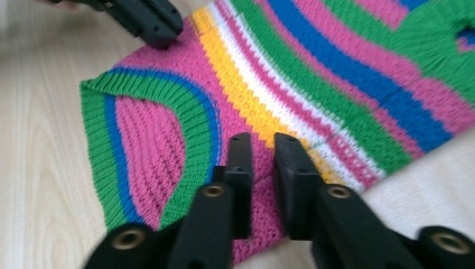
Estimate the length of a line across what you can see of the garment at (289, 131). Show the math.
Actual size ≈ 21.3 cm
Edges: (86, 131), (464, 131)
Size in the image = 464 - 86 = 378 px
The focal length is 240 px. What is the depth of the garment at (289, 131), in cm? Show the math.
Distance = focal length · actual size / size in the image = 240 · 21.3 / 378 = 13.5 cm
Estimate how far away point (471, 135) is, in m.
0.11
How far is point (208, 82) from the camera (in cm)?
15.3
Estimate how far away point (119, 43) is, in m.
0.20
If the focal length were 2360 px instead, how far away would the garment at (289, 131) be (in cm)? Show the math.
Distance = focal length · actual size / size in the image = 2360 · 21.3 / 378 = 133.0 cm
